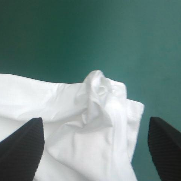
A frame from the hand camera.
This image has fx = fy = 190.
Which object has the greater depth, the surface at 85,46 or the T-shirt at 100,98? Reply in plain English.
It's the surface at 85,46.
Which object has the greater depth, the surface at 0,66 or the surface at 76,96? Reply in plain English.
It's the surface at 0,66.
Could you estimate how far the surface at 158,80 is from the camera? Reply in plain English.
Somewhere near 30.0 cm.
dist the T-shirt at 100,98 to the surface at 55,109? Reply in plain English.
Estimated: 7.3 cm.
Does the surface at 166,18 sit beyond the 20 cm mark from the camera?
yes
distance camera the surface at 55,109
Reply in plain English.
29.1 cm.
